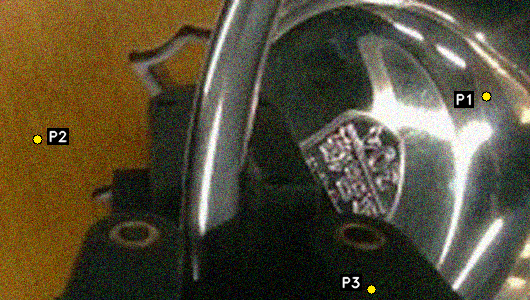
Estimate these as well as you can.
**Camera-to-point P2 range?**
Looking through the camera, point P2 is about 5.1 inches away.

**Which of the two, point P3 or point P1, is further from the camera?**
Comparing point P1 and point P3, the more distant object is point P1.

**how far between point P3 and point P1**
The distance separating point P3 and point P1 is roughly 4.2 inches.

